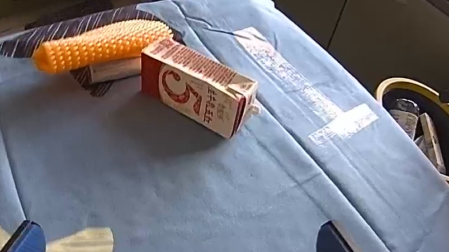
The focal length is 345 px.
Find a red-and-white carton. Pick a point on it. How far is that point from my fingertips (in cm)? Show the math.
Where the fingertips would meet: pixel (179, 221), depth ≈ 13.1 cm
Red-and-white carton: pixel (198, 89), depth ≈ 31.6 cm
Forward = object depth - fingertip depth = 31.6 - 13.1 = 18.5 cm
Right of the fingertips ≈ 1.7 cm
Down from the fingertips ≈ -7.3 cm
Straight-line distance = √(forward² + right² + down²) = √(18.5² + 1.7² + (-7.3)²) = 20.0 cm
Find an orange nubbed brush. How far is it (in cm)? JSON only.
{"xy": [100, 45], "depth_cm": 32.2}
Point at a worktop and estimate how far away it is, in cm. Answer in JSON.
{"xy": [184, 212], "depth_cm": 27.5}
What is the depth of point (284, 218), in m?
0.279
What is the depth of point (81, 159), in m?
0.299
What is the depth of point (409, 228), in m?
0.278
